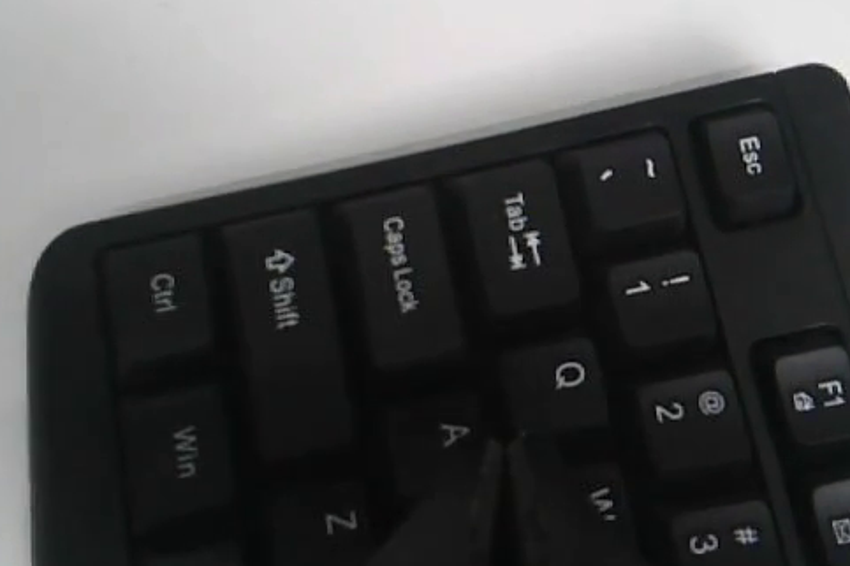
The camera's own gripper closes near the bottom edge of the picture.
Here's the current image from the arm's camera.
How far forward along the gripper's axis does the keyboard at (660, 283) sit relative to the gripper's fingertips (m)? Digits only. 0.026
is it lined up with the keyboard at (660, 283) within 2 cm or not Nope.
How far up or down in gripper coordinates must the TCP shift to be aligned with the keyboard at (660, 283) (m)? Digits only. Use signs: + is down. -0.029
